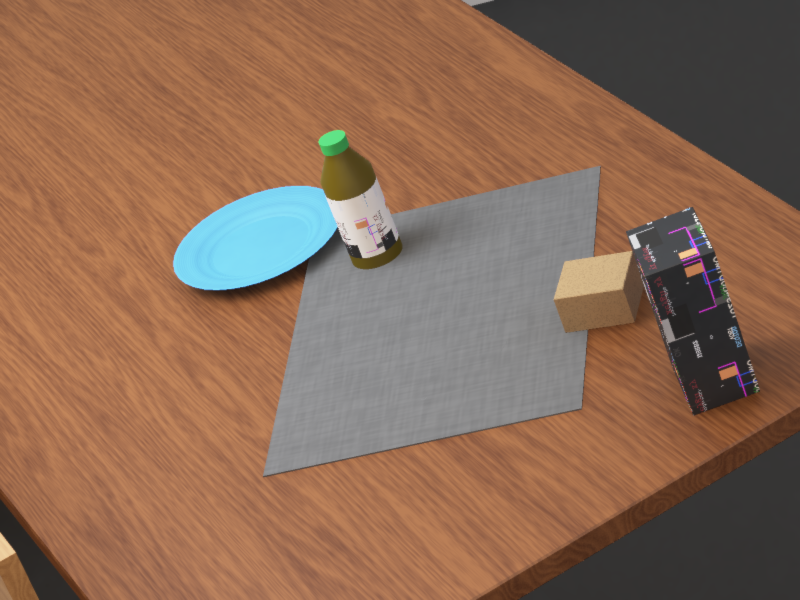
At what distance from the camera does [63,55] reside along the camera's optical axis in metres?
4.148

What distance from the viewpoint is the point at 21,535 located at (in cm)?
496.9

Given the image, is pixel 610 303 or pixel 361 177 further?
pixel 361 177

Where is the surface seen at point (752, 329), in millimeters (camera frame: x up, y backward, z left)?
(-29, -3108, -346)

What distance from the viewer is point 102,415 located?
11.059 ft

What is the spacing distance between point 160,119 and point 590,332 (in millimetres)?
895

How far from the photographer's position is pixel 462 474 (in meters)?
3.064

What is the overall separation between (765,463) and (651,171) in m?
1.165

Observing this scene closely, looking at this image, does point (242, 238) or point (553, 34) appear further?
point (553, 34)

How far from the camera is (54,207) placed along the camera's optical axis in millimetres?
3801

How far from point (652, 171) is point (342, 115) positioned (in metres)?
0.487

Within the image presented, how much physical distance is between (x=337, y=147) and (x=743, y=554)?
1.219 m

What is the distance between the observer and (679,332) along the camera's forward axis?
9.746ft

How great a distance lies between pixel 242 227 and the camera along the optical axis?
11.805 feet

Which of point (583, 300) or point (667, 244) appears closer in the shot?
point (667, 244)

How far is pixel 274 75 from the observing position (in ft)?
12.800

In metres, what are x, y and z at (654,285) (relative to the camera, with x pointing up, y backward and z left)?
(0.013, -2.941, -0.236)
